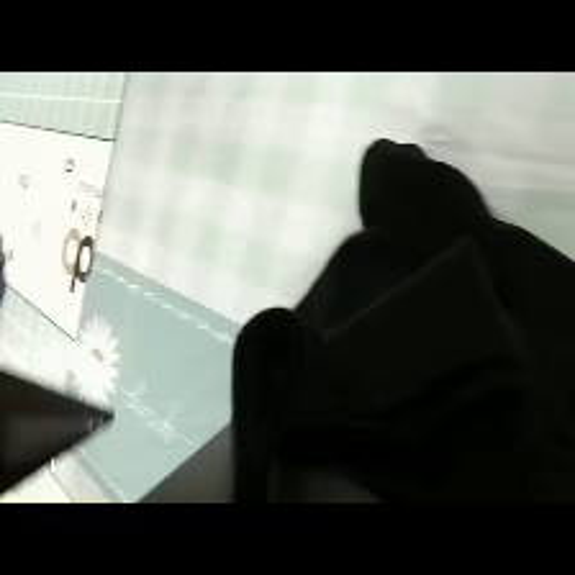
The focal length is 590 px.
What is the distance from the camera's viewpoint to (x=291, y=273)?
0.53m

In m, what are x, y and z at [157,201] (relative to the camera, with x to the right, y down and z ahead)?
(-0.111, -0.143, 0.713)

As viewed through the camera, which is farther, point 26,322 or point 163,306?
point 26,322

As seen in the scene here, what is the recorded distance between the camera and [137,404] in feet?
2.38

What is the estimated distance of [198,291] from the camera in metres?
0.64

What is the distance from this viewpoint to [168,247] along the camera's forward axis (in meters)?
0.69

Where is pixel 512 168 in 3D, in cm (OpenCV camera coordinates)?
(16.5, -9.5, 37.1)

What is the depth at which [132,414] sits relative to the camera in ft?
2.40

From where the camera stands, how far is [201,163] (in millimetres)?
645

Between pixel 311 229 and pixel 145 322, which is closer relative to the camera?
pixel 311 229

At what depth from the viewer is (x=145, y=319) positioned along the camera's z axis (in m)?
0.72

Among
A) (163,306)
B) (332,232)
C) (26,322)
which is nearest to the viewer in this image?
(332,232)

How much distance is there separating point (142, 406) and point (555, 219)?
1.667 ft

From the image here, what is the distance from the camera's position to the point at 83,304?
0.86 metres

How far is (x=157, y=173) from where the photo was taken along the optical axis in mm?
715

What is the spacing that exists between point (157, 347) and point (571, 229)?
1.533 ft

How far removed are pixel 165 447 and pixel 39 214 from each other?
0.54 m

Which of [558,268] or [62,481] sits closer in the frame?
[558,268]

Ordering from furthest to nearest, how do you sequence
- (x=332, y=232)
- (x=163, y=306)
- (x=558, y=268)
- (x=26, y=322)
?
(x=26, y=322) > (x=163, y=306) > (x=332, y=232) > (x=558, y=268)

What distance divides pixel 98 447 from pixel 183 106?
0.45 m

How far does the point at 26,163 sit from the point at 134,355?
53.4 centimetres

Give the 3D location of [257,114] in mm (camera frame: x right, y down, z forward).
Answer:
(8, -199, 571)

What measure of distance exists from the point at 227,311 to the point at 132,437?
236 mm
